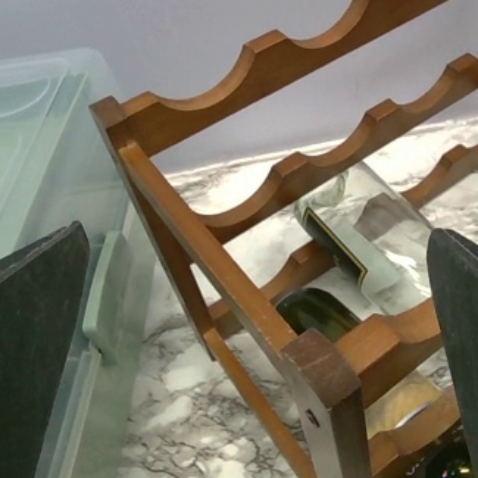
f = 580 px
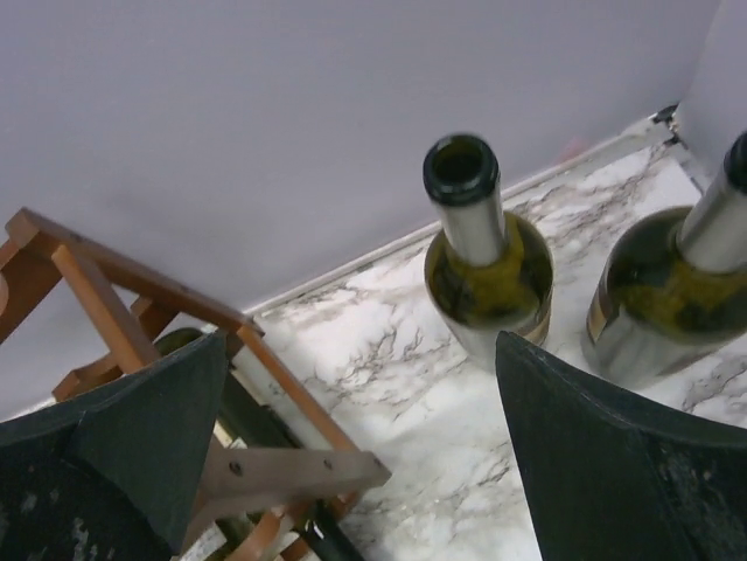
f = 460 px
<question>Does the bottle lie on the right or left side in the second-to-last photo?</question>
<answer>Right</answer>
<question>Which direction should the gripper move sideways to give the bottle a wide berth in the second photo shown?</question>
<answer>Left</answer>
